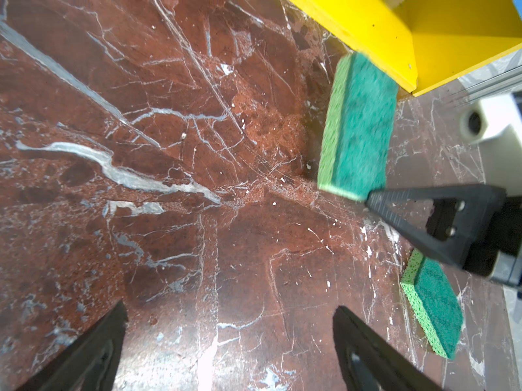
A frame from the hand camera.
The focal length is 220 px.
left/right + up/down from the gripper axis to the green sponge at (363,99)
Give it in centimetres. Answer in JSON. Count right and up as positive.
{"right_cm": 12.6, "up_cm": 7.0}
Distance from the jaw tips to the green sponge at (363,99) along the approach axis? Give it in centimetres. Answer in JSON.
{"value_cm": 15.3}
